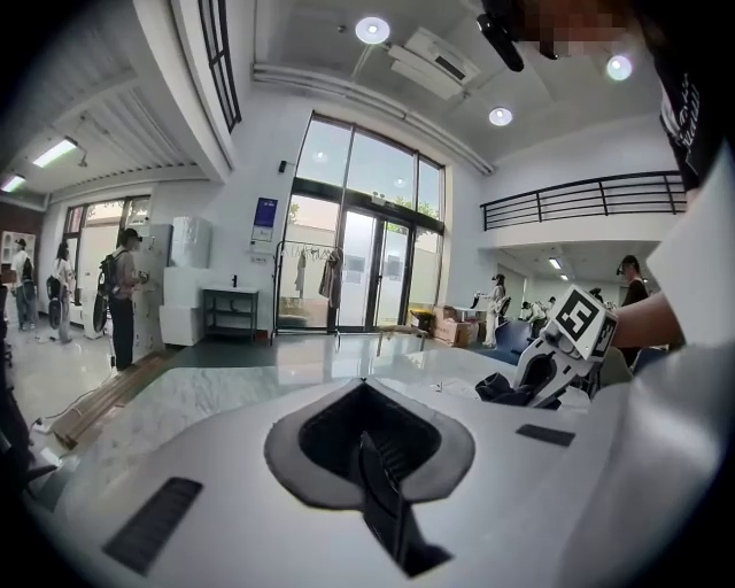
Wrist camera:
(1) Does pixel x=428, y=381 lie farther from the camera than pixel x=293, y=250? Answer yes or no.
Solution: no
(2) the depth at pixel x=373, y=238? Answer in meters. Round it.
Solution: 3.2 m
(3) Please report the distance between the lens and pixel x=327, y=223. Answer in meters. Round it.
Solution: 2.9 m
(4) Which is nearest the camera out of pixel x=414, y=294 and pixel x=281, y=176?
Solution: pixel x=281, y=176
